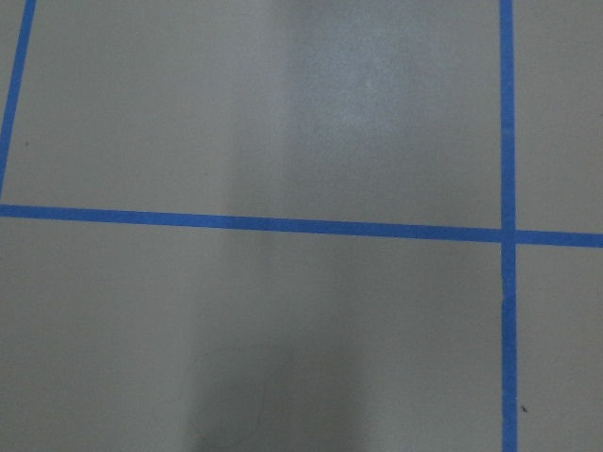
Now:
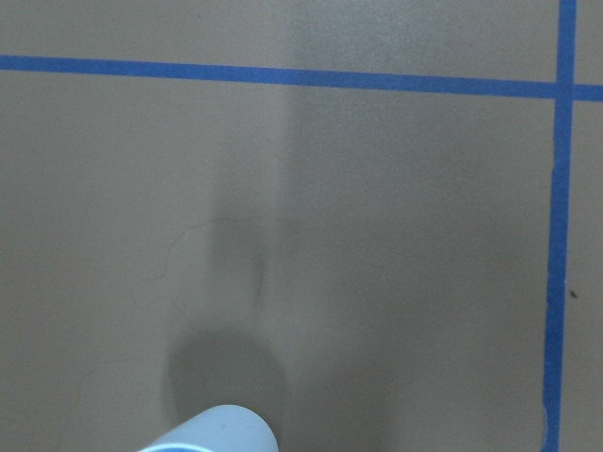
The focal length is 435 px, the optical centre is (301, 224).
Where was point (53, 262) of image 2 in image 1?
[84, 387]
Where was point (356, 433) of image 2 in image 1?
out of view
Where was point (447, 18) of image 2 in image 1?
[410, 175]
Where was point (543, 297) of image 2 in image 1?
[499, 411]
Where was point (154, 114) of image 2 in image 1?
[170, 257]
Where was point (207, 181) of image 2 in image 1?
[215, 315]
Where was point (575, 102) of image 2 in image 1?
[517, 245]
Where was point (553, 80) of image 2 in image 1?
[499, 227]
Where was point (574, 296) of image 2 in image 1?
[525, 410]
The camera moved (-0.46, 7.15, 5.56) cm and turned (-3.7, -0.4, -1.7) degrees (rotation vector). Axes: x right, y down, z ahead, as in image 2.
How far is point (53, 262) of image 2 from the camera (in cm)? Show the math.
Match in image 1: (84, 387)
Lens distortion: small
Corrected for the turn = (84, 387) rotated by (3.7, 0.4, 1.7) degrees = (88, 349)
Parallax in y = 349 - 262 = 87 px
Pixels from centre = 349 - 224 = 125 px
Depth = (focal length * move down - pixels from centre * move ahead) / parallax = (435 * 7.15 - 125 * 5.56) / 87 = (3110.25 - 695) / 87 = 2415.25 / 87 = 27.8 cm
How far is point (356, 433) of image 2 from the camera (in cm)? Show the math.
Match in image 1: out of view, so can't triangulate
Estimated depth: about 25.3 cm
